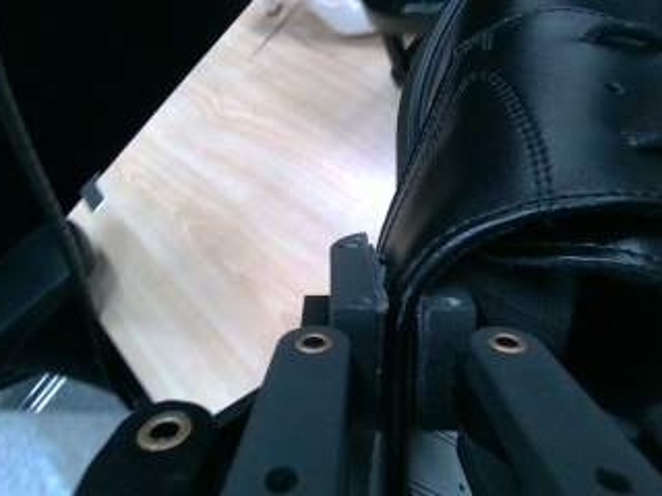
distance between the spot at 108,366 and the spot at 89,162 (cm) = 30
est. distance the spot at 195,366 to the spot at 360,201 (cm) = 19
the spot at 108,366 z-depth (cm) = 46
